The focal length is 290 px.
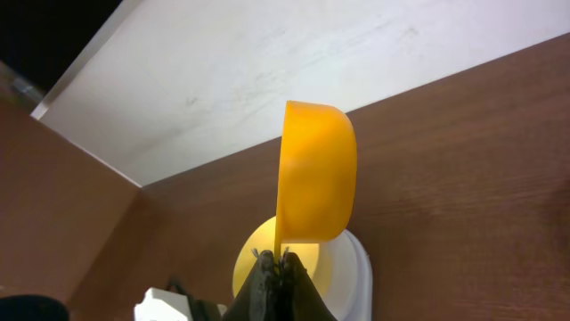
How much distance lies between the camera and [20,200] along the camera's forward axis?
0.769 meters

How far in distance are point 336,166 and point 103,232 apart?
3.314ft

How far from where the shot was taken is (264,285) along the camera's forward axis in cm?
6.9

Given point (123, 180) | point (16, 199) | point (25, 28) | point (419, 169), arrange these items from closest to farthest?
point (419, 169) < point (25, 28) < point (16, 199) < point (123, 180)

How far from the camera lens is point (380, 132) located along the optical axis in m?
0.477

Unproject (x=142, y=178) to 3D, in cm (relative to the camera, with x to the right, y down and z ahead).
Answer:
(-48.1, 6.4, 98.6)

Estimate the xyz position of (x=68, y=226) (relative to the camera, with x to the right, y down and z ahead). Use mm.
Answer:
(-623, 191, 831)

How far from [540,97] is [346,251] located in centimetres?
30.1

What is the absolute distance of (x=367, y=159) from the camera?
0.456 meters

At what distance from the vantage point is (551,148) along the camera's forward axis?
304mm

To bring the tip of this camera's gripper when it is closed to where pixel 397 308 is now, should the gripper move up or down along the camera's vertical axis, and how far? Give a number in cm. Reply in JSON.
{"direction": "down", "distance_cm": 11.6}

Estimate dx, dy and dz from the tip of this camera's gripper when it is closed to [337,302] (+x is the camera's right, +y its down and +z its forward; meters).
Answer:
(0.056, 0.110, 0.198)

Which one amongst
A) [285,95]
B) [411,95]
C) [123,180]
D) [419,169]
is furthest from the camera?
[123,180]

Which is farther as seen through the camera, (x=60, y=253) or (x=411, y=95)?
(x=60, y=253)

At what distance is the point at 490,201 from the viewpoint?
12.06 inches

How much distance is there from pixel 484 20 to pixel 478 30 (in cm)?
1.5

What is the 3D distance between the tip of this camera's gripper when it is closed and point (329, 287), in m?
0.236

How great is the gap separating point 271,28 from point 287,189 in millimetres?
448

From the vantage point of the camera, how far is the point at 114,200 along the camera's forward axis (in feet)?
3.125

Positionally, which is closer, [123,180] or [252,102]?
[252,102]

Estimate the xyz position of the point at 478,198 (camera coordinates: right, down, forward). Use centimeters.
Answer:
(21.5, 4.2, 31.5)

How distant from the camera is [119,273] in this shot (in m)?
0.705

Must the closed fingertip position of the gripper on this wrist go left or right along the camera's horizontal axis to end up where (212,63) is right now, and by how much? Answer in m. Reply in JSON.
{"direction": "left", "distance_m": 0.137}

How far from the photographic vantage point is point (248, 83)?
1.890 ft

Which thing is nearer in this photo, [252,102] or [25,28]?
[252,102]

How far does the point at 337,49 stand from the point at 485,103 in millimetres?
231

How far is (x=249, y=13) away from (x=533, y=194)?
0.449 m
